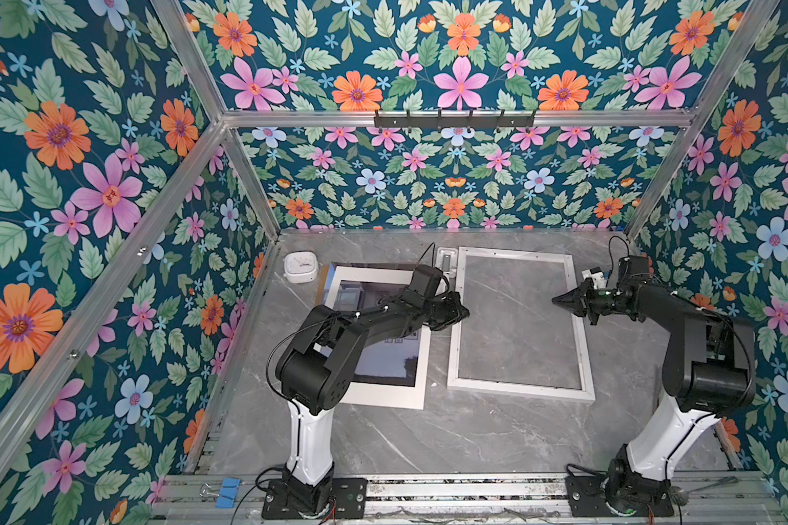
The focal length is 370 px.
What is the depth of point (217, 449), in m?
0.822
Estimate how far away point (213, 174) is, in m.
0.953
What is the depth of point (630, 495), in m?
0.690
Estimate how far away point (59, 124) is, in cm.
56.5
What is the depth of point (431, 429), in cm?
84.2
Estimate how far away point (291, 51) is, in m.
0.832
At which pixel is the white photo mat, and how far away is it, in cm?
(406, 397), 90.1 cm
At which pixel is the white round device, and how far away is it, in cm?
(300, 266), 108.9 cm
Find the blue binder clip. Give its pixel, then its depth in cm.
(226, 500), 74.7 cm
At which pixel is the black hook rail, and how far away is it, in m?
(408, 122), 0.938 m
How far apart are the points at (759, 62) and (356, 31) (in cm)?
84.9
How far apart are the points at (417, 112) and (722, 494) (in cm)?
108.6
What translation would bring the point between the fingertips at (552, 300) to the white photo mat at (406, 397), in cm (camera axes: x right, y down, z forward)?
-36.5, 23.1, -4.7
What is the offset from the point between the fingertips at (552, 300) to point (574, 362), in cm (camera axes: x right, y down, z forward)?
4.9, 15.4, -1.5
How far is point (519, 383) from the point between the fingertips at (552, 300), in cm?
22.2
